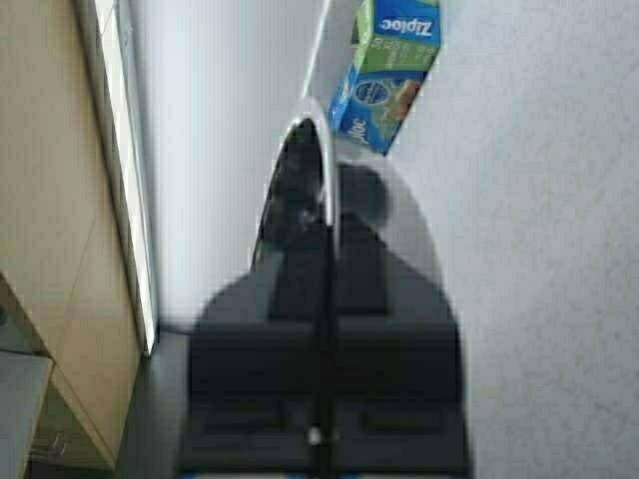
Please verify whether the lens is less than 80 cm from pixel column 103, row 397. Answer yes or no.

no

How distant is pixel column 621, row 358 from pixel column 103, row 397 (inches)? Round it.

36 in

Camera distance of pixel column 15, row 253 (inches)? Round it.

21 in

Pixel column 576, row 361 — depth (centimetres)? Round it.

28 cm

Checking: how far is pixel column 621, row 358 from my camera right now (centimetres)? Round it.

25 cm

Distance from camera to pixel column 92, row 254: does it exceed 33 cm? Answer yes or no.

yes

